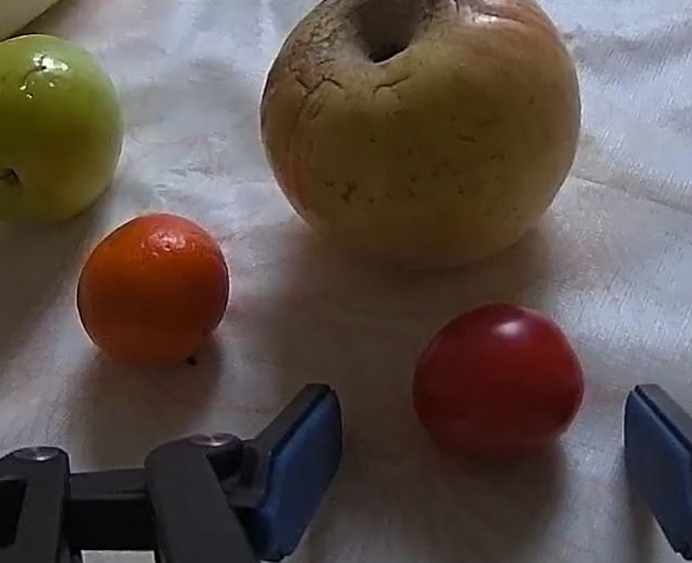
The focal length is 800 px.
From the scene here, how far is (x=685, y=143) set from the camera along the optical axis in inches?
8.05

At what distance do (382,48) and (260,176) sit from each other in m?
0.066

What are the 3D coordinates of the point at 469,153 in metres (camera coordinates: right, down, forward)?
(0.024, -0.025, 0.153)

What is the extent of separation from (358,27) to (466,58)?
3.2 centimetres

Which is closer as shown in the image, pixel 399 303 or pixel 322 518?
pixel 322 518

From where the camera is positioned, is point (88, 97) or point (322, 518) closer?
point (322, 518)

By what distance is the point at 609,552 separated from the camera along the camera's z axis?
5.71 inches

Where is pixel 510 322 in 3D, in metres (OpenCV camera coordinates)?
(0.032, 0.008, 0.154)

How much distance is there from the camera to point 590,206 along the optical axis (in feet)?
0.648

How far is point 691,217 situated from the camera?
0.190 m

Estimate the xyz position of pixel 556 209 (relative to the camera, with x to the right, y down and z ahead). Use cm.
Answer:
(5.3, -1.8, 19.8)

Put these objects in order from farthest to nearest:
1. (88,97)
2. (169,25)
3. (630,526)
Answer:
(169,25) → (88,97) → (630,526)

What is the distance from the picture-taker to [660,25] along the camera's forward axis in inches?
9.31

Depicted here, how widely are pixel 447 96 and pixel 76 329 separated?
11.5 cm

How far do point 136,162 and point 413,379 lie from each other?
12.0 cm

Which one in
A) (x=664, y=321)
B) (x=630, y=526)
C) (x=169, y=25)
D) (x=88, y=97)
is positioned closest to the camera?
(x=630, y=526)

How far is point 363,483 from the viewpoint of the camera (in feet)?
0.539

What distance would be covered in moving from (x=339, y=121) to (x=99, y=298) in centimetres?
6.9

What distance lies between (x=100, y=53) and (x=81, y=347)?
12.6 centimetres

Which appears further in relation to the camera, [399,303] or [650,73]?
[650,73]

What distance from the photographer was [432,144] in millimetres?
153

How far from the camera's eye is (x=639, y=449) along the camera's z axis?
0.130 m

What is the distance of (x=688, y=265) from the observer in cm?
18.2
